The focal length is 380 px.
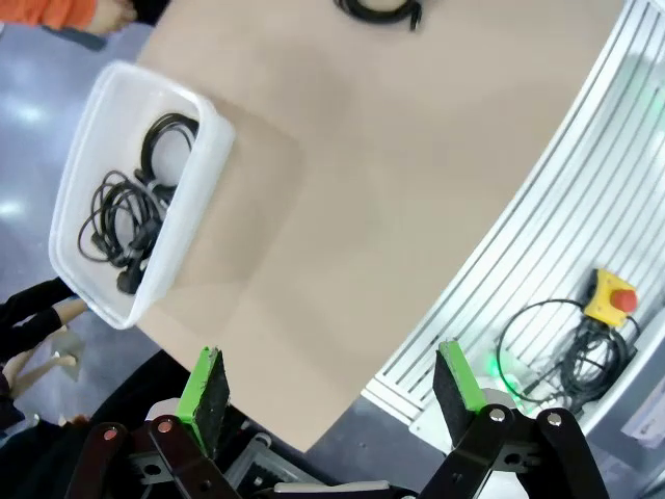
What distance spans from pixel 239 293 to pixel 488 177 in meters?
0.382

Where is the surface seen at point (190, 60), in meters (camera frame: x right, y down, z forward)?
(-0.211, -0.296, 0.491)

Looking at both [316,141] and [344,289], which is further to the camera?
[344,289]

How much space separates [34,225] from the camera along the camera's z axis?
182.2cm

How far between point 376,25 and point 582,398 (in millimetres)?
728

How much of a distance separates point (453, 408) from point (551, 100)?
45.2cm

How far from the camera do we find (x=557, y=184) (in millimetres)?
545

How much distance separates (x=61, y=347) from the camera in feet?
6.392

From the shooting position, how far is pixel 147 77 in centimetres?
38.9

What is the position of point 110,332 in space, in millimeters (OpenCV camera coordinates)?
(-1205, 412, 1800)

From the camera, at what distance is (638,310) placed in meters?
0.547

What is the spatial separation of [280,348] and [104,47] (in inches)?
74.47

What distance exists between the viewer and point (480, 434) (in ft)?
0.286

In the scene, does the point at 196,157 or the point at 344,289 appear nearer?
the point at 196,157

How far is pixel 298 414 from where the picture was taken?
568mm

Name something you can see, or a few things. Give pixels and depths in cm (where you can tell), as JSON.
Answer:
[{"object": "clear plastic bin", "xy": [194, 213]}, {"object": "yellow emergency-stop box", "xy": [609, 295], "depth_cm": 50.3}]

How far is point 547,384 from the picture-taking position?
0.585 meters

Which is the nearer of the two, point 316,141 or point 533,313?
point 316,141
